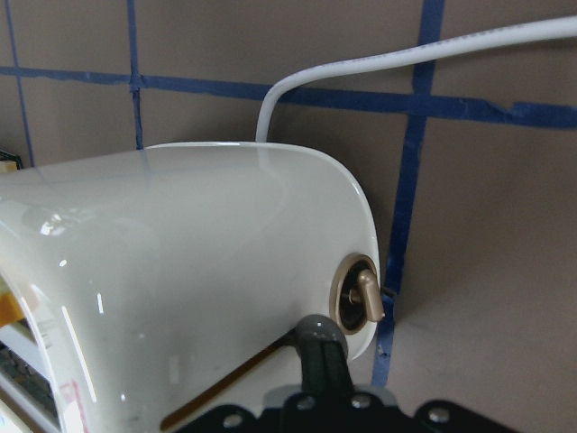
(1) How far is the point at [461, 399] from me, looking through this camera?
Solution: approximately 22.6cm
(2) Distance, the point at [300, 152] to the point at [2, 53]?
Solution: approximately 48.1cm
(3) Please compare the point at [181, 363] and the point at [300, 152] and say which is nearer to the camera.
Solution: the point at [181, 363]
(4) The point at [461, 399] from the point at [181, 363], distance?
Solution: approximately 16.7cm
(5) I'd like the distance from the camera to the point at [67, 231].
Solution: approximately 13.1cm
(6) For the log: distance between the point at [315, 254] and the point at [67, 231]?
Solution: approximately 9.4cm
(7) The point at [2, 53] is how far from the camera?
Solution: approximately 49.9cm
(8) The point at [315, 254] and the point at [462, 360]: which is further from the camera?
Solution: the point at [462, 360]
